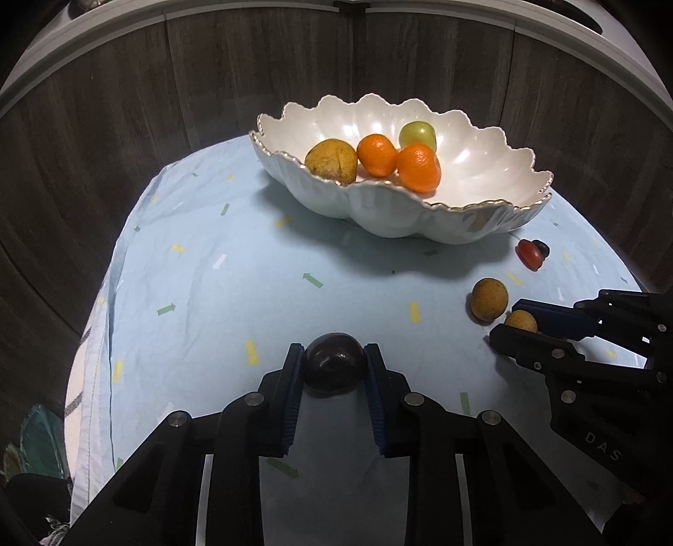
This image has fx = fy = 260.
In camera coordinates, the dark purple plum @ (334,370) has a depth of 103 millimetres.
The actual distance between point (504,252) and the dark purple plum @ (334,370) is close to 177 millimetres.
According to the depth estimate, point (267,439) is 62 millimetres from the camera.
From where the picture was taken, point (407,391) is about 83 millimetres away.
